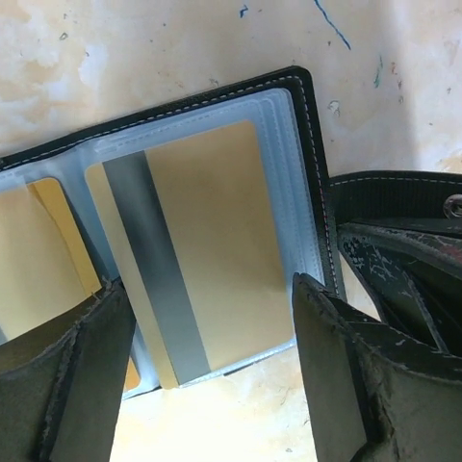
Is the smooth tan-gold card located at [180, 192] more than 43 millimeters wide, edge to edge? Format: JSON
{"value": true}

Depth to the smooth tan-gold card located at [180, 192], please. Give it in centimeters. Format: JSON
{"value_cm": 13.3}

